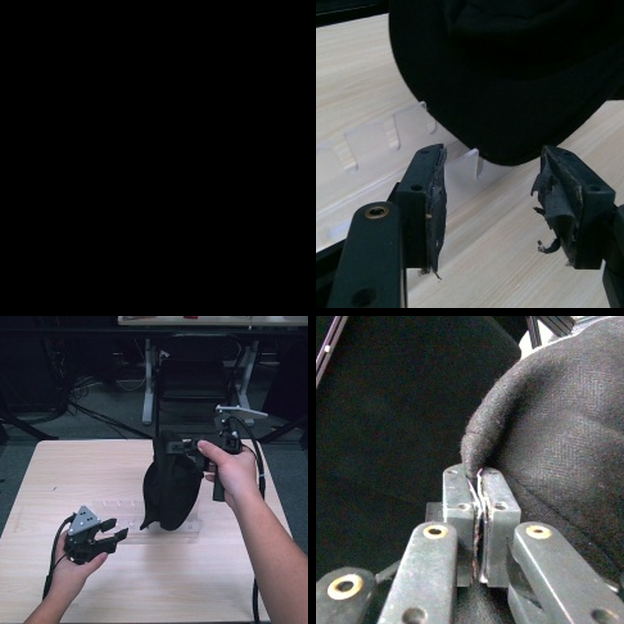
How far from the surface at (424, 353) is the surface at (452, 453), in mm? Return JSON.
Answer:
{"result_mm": 468}
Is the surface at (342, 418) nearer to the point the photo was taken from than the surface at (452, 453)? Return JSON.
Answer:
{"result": true}
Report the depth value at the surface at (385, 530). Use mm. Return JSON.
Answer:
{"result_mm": 1269}
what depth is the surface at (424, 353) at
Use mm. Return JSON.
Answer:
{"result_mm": 1178}
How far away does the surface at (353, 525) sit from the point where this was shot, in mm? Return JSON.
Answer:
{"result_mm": 1187}
